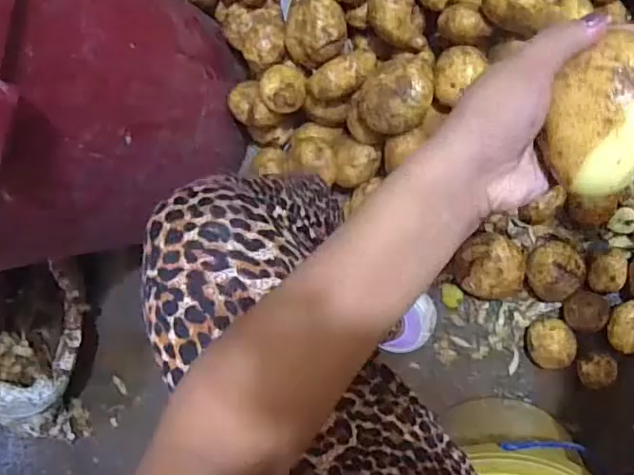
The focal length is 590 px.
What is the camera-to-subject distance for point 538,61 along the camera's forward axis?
0.862 feet

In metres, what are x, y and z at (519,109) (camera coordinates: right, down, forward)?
(0.096, -0.064, 0.268)

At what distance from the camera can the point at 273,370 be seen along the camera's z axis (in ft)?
0.938

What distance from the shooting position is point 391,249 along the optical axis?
290 mm

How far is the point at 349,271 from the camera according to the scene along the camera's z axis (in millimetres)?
291

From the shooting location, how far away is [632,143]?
25.5 centimetres

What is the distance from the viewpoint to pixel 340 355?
0.301 metres

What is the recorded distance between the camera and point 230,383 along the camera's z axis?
29.0 centimetres

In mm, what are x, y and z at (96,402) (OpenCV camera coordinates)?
(-384, 267, 925)

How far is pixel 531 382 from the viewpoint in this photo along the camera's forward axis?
2.401 feet

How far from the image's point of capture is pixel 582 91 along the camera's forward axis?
0.854 ft
